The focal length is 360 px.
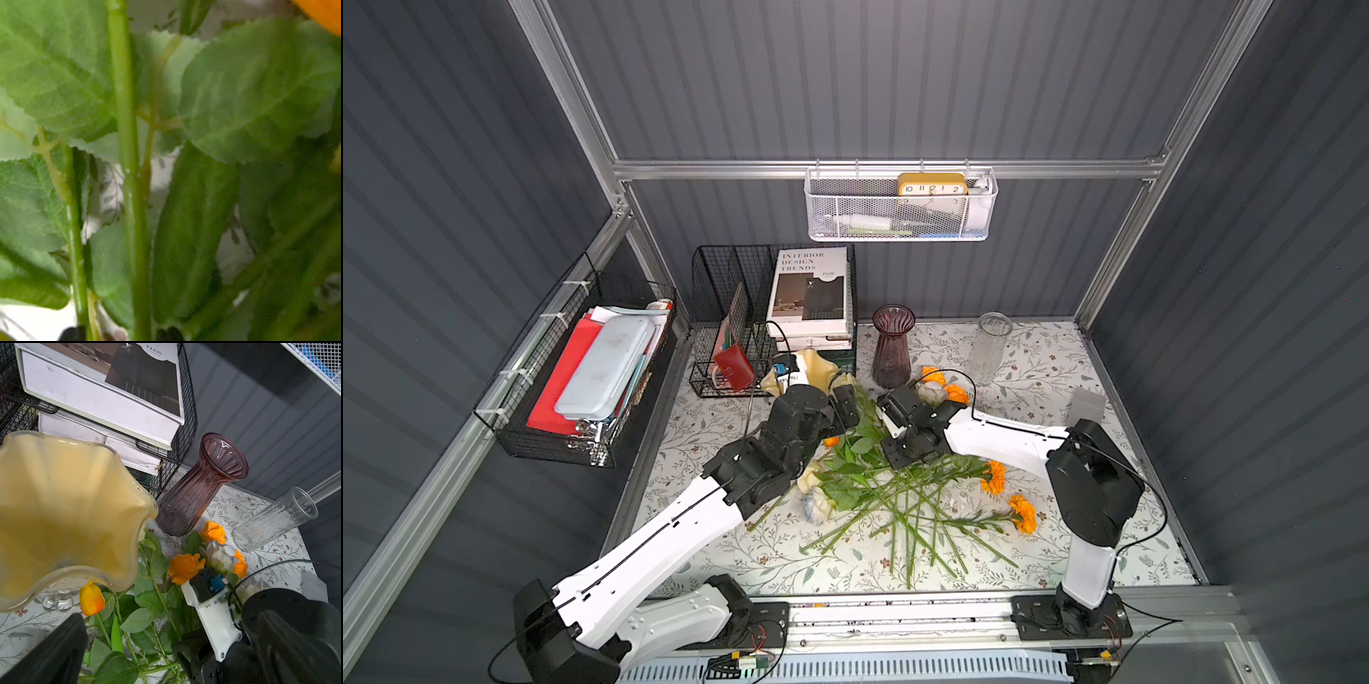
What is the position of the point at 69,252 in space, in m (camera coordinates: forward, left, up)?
(0.127, 0.037, -0.027)

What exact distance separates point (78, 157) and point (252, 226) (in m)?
0.063

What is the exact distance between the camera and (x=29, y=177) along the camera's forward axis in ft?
0.397

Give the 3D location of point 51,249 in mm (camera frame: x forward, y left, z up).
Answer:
(125, 43, -26)

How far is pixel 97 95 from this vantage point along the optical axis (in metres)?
0.085

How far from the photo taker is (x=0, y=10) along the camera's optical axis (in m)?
0.075

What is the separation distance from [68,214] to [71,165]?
0.015m

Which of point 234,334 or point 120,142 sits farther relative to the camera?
point 234,334

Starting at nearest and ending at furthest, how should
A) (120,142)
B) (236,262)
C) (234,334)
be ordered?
(120,142)
(234,334)
(236,262)

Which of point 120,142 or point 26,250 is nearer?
point 120,142

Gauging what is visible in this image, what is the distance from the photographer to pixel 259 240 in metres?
0.129

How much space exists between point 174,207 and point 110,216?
0.041 meters

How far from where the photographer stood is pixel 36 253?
12.8cm

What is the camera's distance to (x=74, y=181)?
11.7cm

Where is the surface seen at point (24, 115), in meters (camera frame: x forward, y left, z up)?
(0.093, 0.040, 0.014)

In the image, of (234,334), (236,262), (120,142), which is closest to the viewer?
(120,142)

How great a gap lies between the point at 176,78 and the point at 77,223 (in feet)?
0.191

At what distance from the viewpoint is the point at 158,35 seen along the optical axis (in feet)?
0.281

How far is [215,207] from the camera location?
0.328ft

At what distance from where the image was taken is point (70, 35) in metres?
0.080

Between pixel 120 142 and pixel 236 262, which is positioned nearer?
pixel 120 142

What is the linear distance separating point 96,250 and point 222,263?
0.147 feet

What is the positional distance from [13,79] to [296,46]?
6.8 cm
